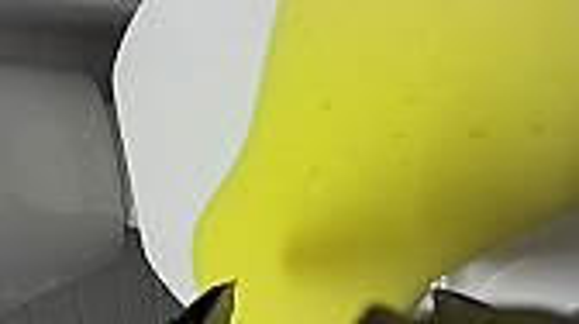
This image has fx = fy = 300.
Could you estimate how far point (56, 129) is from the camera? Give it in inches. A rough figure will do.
About 15in.
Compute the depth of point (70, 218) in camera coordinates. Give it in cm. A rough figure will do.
Its depth is about 39cm.
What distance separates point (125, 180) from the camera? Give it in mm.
About 432mm from the camera.
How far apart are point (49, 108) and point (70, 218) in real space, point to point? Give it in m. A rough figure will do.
Around 0.15m.
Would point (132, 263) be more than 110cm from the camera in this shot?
Nope.
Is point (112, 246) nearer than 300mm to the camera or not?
Nope.
